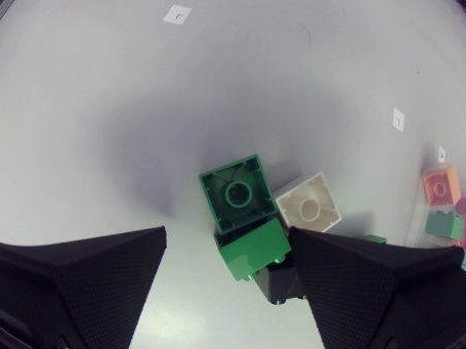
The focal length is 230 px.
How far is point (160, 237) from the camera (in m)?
0.103
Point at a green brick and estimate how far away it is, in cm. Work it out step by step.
Pixel: (254, 247)
Opposite edges: (224, 260), (287, 239)
Size in pixels = √((287 − 224)² + (260 − 239)²) = 66 px
Actual size ≈ 3.2 cm
Distance from the camera = focal length × actual size / size in pixels = 230 × 3.2 / 66 = 11.2 cm
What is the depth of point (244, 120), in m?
0.140
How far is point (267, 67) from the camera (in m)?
0.145
